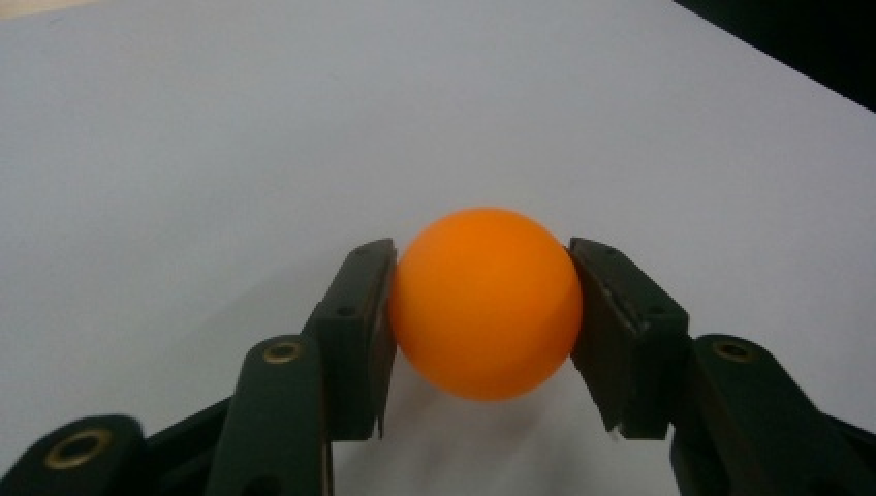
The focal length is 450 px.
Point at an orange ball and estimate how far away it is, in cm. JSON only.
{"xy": [484, 298], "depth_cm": 7.4}
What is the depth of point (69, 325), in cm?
11.5
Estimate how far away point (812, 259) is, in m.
0.179
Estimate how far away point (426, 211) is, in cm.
15.7
